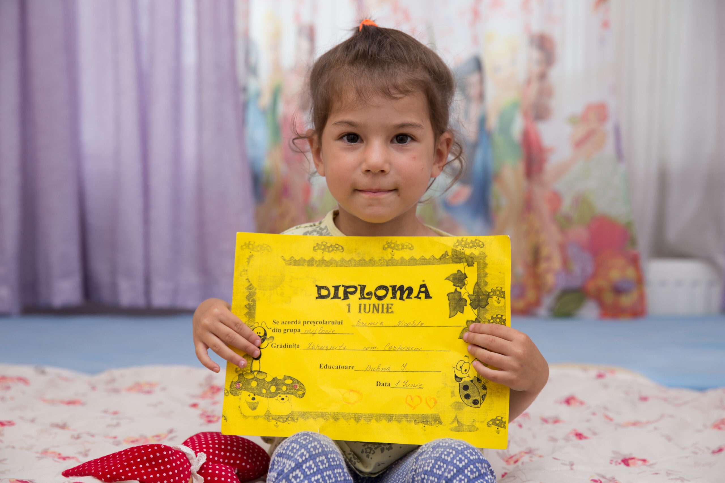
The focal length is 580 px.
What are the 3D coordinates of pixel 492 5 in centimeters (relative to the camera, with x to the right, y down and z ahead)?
(45, -83, 202)

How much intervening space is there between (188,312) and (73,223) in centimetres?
52

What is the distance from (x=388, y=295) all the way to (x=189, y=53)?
1.67m

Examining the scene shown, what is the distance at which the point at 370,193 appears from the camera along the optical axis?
748 millimetres

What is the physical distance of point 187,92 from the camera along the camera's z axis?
207 centimetres

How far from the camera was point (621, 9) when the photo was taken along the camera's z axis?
83.2 inches

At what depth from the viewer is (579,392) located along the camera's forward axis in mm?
1213

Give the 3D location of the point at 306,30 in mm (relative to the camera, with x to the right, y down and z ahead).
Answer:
(-203, -761, 2078)

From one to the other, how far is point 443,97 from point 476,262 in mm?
260

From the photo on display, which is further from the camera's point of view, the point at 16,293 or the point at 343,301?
the point at 16,293

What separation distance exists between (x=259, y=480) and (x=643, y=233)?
187 cm

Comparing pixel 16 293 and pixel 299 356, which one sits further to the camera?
pixel 16 293

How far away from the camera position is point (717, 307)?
7.09 feet

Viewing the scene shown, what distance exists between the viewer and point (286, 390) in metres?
0.71

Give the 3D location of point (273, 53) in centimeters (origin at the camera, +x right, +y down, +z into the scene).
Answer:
(-33, -69, 211)

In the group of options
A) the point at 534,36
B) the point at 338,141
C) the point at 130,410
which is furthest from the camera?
the point at 534,36

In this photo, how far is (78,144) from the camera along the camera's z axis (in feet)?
7.01

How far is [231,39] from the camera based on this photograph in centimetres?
207

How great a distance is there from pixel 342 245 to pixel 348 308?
8 centimetres

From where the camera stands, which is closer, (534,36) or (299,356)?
(299,356)

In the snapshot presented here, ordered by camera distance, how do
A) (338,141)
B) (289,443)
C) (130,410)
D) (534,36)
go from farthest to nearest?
(534,36) > (130,410) > (338,141) > (289,443)

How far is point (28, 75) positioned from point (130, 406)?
151 centimetres

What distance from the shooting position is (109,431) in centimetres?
99
